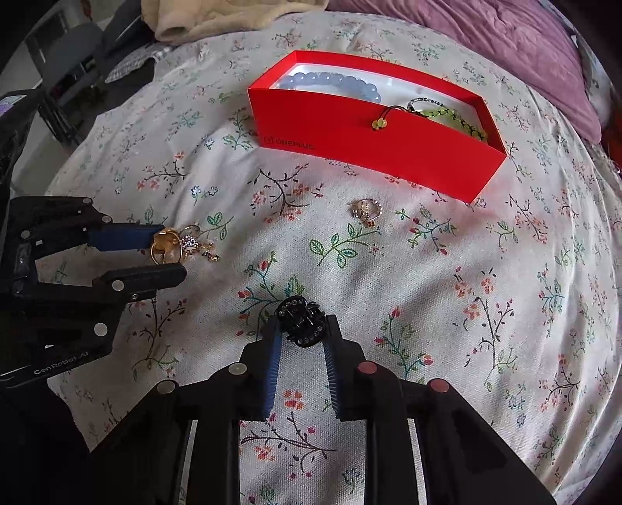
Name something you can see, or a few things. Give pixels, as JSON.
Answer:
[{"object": "purple quilt", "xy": [486, 43]}]

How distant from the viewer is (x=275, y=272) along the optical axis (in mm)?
135

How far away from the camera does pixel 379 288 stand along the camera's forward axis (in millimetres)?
130

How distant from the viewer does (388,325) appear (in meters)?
0.122

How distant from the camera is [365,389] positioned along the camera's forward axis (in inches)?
2.75

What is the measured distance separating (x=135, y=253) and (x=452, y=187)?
240 mm

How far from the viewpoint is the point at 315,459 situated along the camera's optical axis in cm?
9.3

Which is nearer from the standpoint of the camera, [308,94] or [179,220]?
[308,94]

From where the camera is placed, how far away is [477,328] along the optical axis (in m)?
0.111

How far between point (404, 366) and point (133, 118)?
44.2 cm

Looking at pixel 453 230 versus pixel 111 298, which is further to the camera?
pixel 453 230

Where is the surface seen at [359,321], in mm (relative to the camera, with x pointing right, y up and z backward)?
(30, -32, -125)

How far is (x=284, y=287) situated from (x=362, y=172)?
0.099 metres

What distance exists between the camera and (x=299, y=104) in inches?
5.21

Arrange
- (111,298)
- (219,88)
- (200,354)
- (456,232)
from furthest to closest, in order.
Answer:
1. (219,88)
2. (456,232)
3. (200,354)
4. (111,298)

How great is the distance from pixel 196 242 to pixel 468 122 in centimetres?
23.1

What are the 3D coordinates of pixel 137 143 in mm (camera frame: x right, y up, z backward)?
(-192, 138, -199)

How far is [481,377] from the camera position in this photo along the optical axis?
100mm
